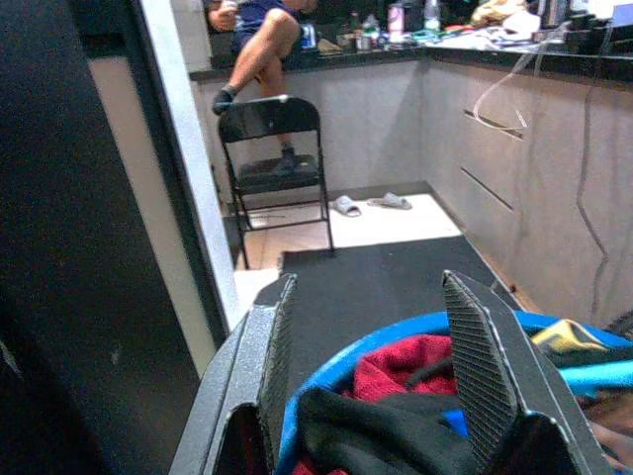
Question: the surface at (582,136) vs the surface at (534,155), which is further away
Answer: surface at (534,155)

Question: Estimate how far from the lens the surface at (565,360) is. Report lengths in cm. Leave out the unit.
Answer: 23.2

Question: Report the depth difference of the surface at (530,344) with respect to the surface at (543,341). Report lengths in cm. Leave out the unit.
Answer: -17.0

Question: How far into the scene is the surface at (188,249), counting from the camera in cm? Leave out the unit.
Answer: 94.0

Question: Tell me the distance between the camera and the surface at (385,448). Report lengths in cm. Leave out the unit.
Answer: 19.0

